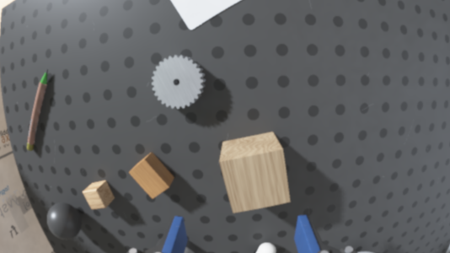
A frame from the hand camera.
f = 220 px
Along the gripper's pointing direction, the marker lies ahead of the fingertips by 0.101 meters.
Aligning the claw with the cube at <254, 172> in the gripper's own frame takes 0.013 meters to the right and 0.014 meters up.
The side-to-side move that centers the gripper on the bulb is 0.030 meters to the right.
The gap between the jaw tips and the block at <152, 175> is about 0.129 meters.
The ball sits 0.263 meters from the gripper's fingertips.
